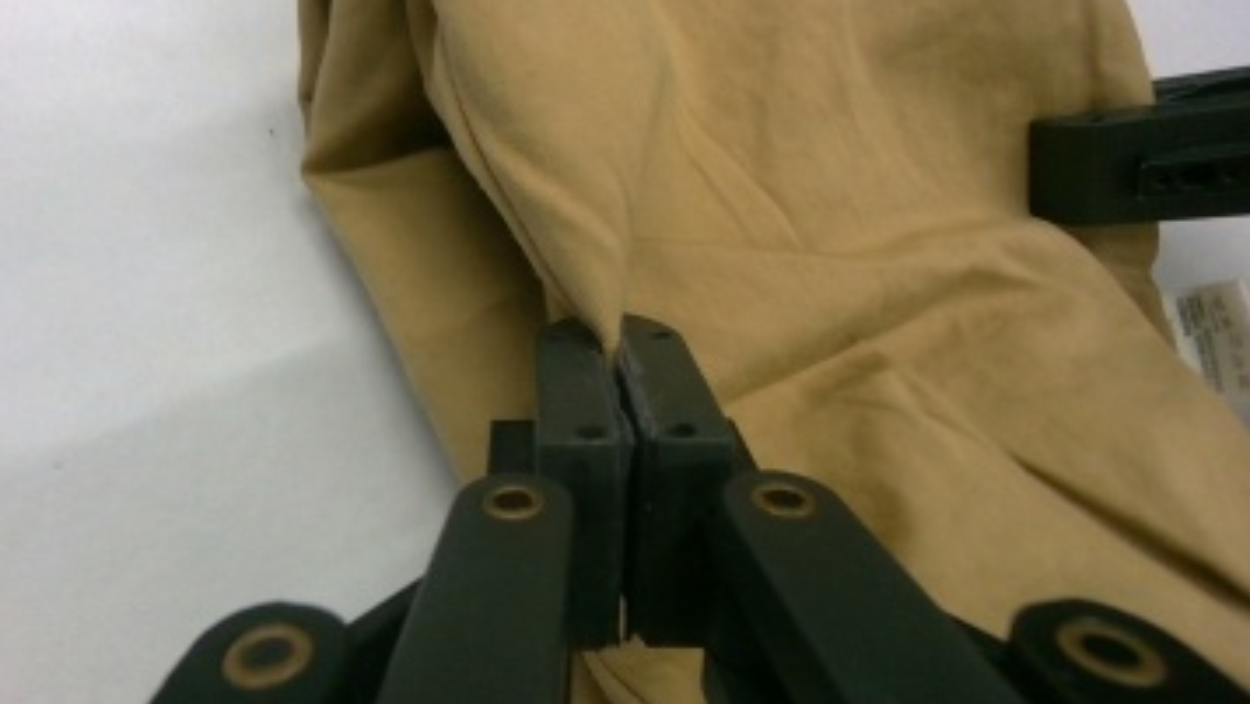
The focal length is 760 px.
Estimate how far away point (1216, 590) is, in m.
0.12
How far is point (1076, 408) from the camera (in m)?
0.14
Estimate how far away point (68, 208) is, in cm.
11.4
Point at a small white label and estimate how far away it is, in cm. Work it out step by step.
Position in the image: (1230, 334)
Opposite edges: (1203, 286), (1241, 402)
Apparent size = √((1241 - 1203)² + (402 - 286)²) = 122 px
Physical size ≈ 3.5 cm
Depth = focal length × physical size / apparent size = 760 × 3.5 / 122 = 21.8 cm
